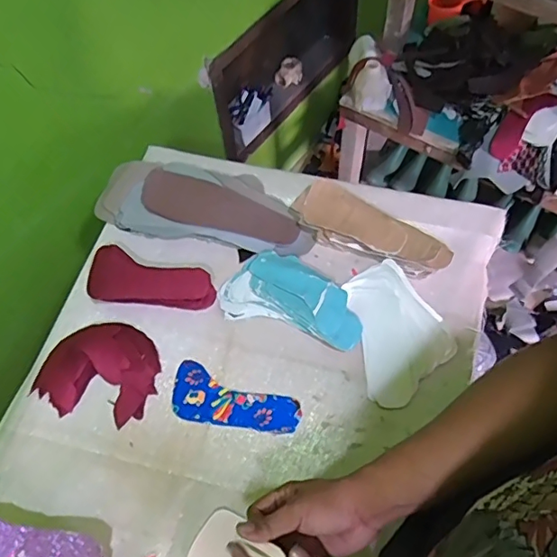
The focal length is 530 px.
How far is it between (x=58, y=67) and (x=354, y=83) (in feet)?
1.835

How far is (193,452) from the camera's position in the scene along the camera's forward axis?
69.7 centimetres

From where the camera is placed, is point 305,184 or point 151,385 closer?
point 151,385

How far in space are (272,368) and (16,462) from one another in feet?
1.174

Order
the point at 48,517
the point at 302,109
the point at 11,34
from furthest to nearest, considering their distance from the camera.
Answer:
1. the point at 302,109
2. the point at 11,34
3. the point at 48,517

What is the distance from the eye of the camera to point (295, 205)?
840 millimetres

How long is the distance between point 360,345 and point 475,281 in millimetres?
200

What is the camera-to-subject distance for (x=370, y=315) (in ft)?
2.495

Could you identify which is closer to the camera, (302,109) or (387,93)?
(387,93)

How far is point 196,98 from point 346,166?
15.25 inches

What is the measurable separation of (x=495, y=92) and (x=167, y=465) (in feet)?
2.862

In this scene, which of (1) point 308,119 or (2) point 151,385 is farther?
(1) point 308,119

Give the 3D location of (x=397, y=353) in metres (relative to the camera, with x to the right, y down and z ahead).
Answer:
(0.164, 0.104, 0.736)

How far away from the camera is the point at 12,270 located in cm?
103.8

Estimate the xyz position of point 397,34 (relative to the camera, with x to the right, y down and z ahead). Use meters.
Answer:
(0.255, -0.526, 1.150)

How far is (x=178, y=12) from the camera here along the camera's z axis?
1.132 metres

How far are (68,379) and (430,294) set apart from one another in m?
0.526

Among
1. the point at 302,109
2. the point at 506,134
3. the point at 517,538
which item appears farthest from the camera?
the point at 302,109

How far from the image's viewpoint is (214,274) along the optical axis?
824 millimetres

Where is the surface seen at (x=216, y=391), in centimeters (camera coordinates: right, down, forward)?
(-8.5, 15.5, 73.0)

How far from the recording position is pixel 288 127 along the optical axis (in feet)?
5.337

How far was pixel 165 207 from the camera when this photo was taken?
83.3cm

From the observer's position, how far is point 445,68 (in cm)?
105.9
